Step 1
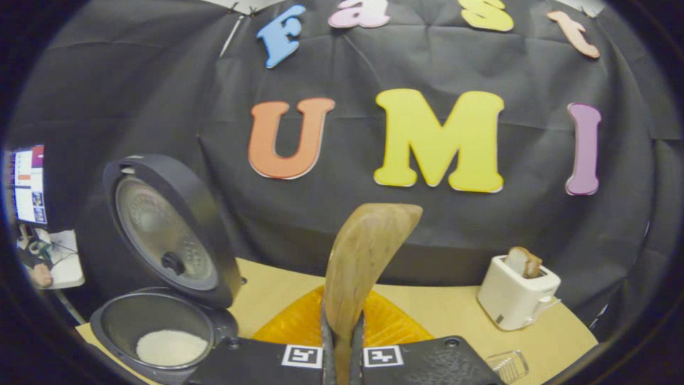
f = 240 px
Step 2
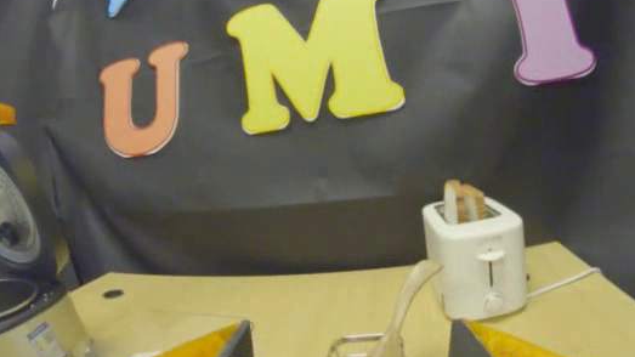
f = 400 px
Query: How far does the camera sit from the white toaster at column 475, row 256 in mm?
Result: 489
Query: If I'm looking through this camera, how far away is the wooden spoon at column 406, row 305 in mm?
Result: 383
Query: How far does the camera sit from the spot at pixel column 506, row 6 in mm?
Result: 608
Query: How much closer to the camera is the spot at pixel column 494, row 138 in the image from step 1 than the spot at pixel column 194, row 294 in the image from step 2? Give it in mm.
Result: 306
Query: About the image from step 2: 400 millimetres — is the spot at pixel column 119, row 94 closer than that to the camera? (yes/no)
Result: no
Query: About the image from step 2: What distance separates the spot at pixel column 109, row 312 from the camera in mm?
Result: 735
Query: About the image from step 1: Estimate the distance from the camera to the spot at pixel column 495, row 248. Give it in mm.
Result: 540
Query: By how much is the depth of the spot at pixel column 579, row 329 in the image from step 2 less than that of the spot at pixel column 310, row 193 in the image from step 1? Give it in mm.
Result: 308
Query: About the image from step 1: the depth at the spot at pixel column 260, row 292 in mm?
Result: 597
